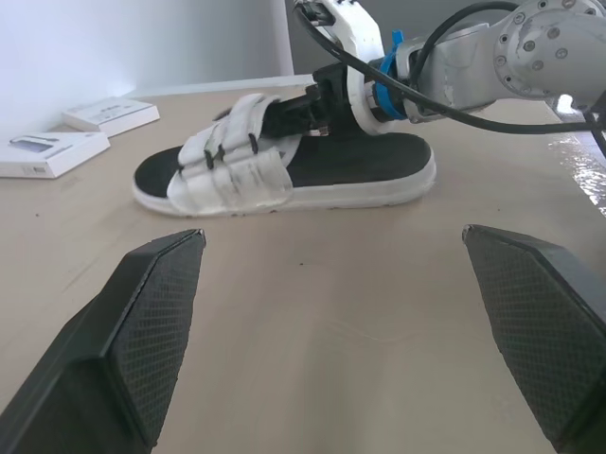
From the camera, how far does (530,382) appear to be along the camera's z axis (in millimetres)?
73

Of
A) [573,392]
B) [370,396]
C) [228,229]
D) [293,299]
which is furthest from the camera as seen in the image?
[228,229]

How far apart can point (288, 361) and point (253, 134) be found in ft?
0.55

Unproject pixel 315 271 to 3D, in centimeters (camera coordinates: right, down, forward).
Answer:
(0.6, 3.2, 23.6)

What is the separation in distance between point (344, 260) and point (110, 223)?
0.701ft

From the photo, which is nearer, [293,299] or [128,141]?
[293,299]

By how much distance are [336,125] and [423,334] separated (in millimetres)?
184

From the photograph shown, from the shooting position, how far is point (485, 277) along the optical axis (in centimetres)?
9.1

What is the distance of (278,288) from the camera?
227mm

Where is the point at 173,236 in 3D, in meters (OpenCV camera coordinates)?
(-0.033, 0.004, 0.092)

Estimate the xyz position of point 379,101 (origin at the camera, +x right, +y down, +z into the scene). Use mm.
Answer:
(54, -88, 276)

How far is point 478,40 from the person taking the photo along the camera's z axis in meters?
0.24

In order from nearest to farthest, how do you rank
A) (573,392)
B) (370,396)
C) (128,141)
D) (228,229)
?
(573,392) → (370,396) → (228,229) → (128,141)

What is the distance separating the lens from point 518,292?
7.7 centimetres

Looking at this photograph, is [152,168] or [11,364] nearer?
[11,364]

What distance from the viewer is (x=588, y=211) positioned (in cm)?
25.8

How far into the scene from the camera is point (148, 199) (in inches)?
12.30

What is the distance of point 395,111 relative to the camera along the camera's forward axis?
27.9 cm

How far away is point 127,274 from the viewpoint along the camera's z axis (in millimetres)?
70

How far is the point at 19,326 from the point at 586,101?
0.38 metres

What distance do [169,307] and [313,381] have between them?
11.3 cm

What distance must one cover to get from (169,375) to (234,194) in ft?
0.72

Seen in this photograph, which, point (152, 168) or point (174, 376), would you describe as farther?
point (152, 168)
